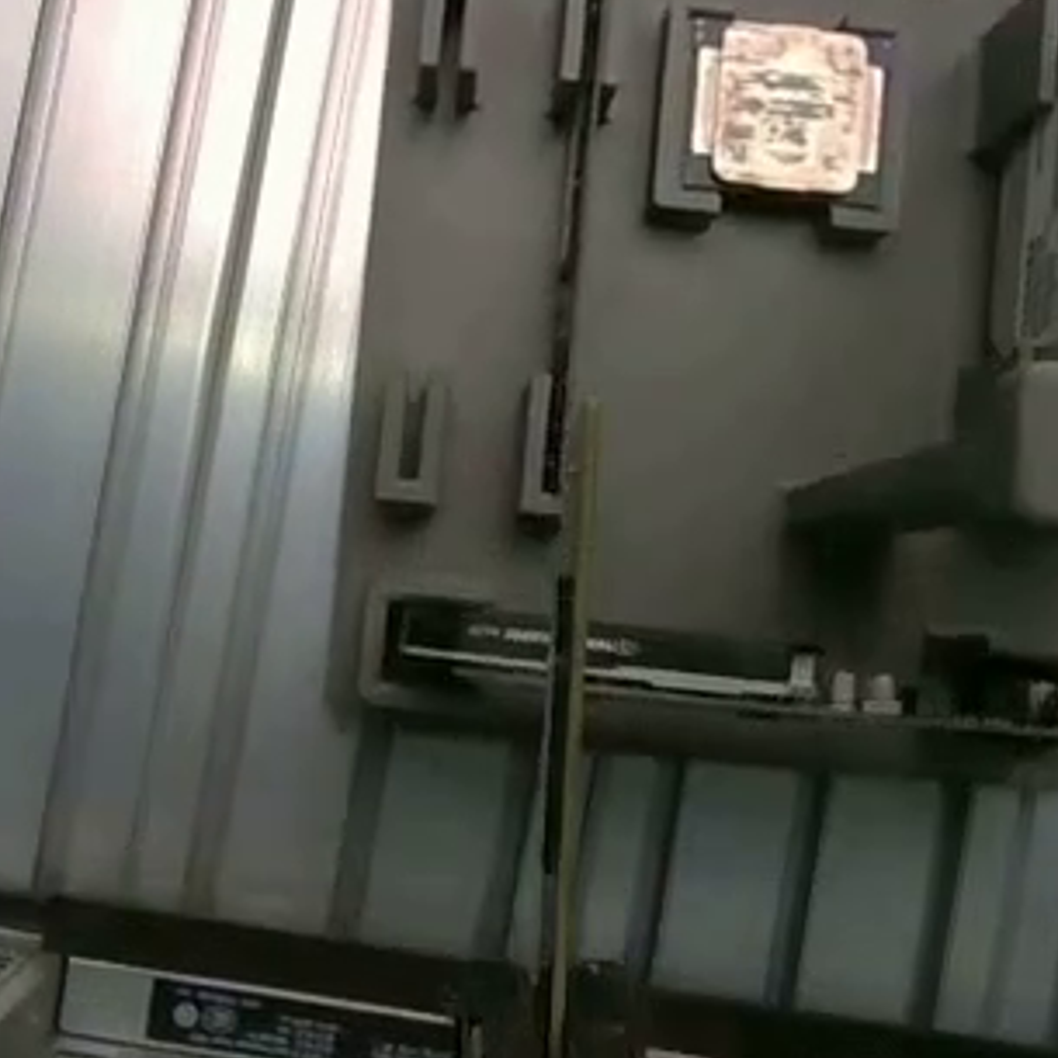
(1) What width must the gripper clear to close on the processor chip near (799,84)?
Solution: Roughly 4.4cm.
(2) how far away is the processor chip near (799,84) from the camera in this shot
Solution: About 35.3cm.
